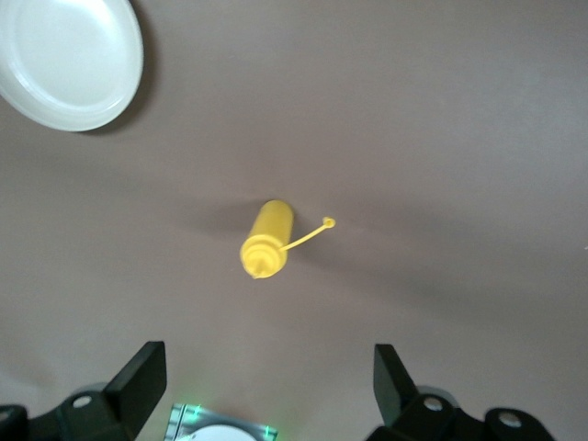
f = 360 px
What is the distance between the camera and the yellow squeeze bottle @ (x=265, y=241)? 0.369 metres
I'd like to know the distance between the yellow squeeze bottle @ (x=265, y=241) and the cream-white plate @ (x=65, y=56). 0.347 metres
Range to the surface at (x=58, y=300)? 0.567 metres
